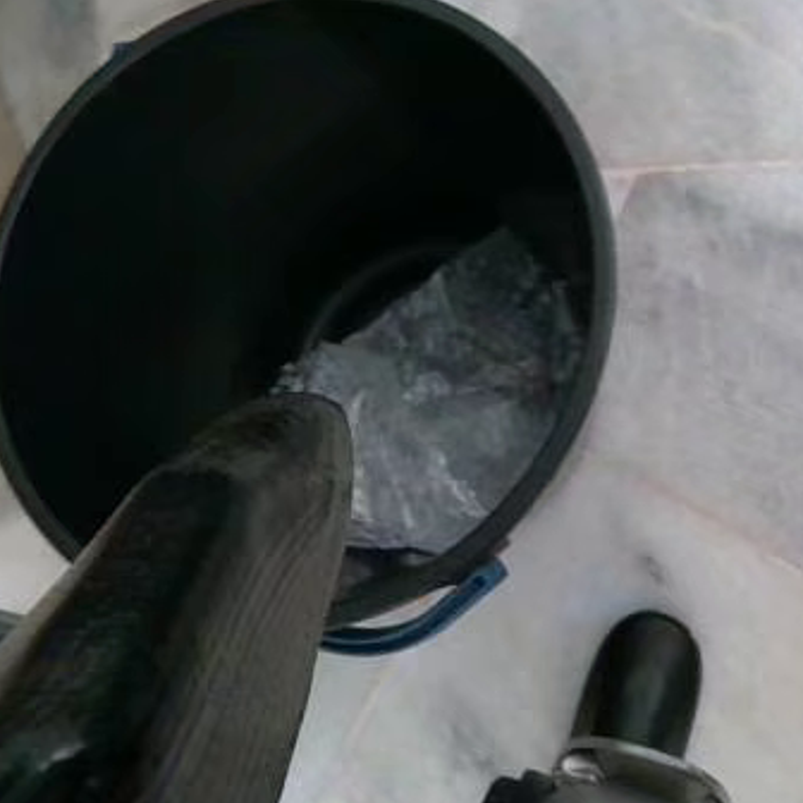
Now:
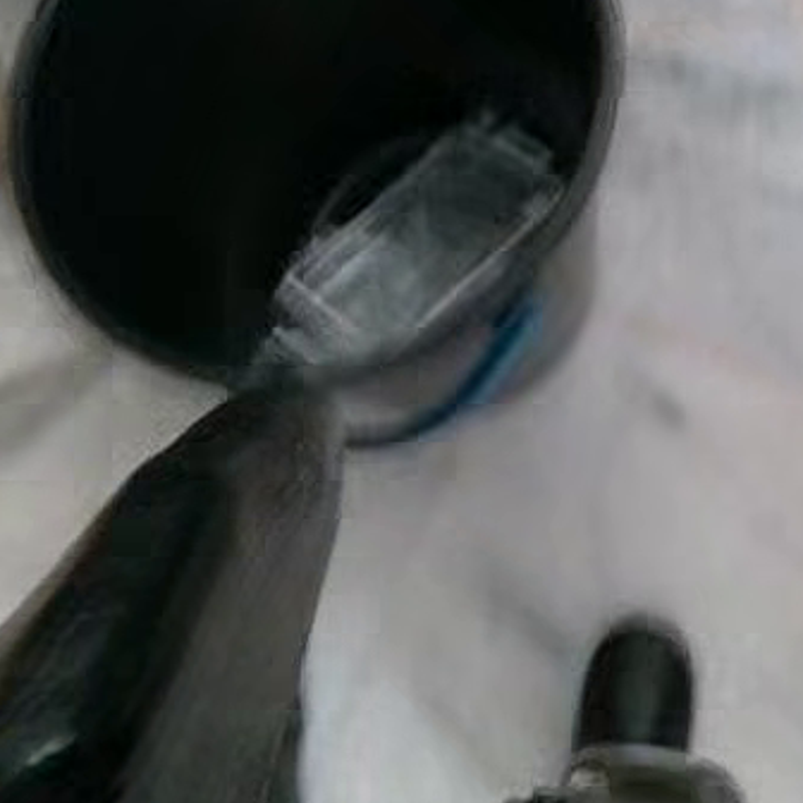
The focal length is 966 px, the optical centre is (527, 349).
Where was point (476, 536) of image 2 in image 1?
[443, 673]
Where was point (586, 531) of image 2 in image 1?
[555, 683]
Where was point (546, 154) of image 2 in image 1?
[550, 290]
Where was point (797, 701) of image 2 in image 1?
out of view
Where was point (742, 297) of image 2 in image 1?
[740, 458]
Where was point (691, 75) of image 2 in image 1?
[713, 214]
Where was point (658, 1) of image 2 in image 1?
[686, 130]
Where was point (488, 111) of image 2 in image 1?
[496, 238]
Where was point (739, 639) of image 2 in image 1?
out of view
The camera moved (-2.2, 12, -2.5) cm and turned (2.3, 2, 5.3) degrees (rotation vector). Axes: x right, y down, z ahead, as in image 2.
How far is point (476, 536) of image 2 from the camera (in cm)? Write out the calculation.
Same point in image 1: (443, 673)
Lens distortion: small
Corrected for the turn = (443, 673) rotated by (-2.3, -2, -5.3) degrees = (440, 726)
Disparity in y = 726 - 536 = 190 px
Pixels from centre = 726 - 349 = 377 px
Depth = (focal length · move down - pixels from centre · move ahead) / disparity = (966 · 12 - 377 · (-2.5)) / 190 = (11592 - (-942.5)) / 190 = 12534.5 / 190 = 66.0 cm
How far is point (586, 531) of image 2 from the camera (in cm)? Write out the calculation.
Same point in image 1: (555, 683)
Lens distortion: small
Corrected for the turn = (555, 683) rotated by (-2.3, -2, -5.3) degrees = (554, 724)
Disparity in y = 724 - 531 = 193 px
Pixels from centre = 724 - 349 = 375 px
Depth = (focal length · move down - pixels from centre · move ahead) / disparity = (966 · 12 - 375 · (-2.5)) / 193 = (11592 - (-937.5)) / 193 = 12529.5 / 193 = 64.9 cm
